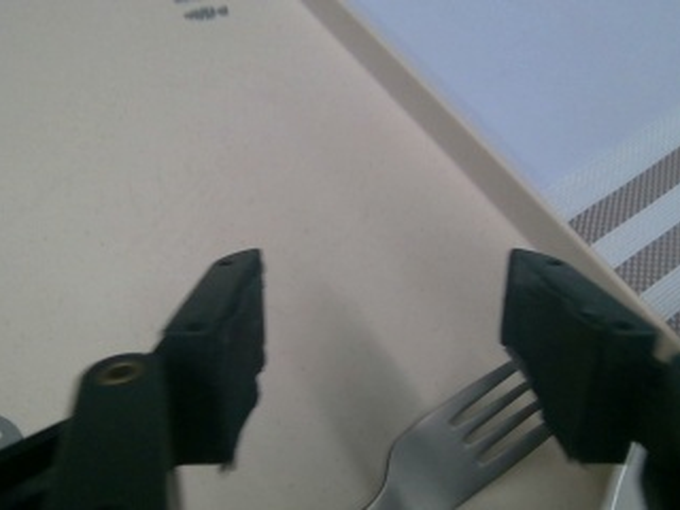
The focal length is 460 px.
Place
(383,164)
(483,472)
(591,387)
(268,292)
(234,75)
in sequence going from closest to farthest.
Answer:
(591,387) → (483,472) → (268,292) → (383,164) → (234,75)

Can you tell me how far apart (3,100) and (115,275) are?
0.326 feet

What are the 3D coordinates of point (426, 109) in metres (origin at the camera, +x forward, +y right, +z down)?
(0.179, 0.033, -0.057)

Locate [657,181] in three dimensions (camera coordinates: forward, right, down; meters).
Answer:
(0.177, 0.123, -0.028)

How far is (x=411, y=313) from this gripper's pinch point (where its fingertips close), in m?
0.043

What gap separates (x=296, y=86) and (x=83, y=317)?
120 millimetres

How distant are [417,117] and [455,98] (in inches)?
0.98

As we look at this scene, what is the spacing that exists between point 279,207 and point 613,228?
0.122 m

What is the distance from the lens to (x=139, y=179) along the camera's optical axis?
0.569ft

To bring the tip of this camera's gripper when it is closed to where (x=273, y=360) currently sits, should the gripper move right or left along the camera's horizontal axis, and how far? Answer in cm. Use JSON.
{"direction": "left", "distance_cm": 3.0}

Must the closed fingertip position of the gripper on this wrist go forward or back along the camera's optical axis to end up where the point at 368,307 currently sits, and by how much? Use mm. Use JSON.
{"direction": "forward", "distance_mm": 39}

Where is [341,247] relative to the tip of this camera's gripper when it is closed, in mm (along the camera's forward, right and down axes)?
(49, -9, -9)

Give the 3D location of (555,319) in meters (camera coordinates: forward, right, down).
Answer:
(0.080, 0.038, 0.011)

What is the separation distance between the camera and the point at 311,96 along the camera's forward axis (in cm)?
19.1

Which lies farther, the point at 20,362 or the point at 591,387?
the point at 20,362

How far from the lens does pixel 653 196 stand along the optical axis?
174 millimetres

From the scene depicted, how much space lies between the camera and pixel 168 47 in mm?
204

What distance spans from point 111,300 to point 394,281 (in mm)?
94

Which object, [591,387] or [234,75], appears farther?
[234,75]

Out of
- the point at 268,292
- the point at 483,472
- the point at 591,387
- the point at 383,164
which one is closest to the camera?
the point at 591,387

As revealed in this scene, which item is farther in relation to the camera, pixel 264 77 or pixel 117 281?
pixel 264 77

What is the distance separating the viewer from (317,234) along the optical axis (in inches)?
6.43

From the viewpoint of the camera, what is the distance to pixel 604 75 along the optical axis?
0.202 metres

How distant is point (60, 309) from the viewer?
0.151m

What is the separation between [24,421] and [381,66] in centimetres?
17.7

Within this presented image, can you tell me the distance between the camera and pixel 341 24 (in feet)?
0.659

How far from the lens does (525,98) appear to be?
0.642ft
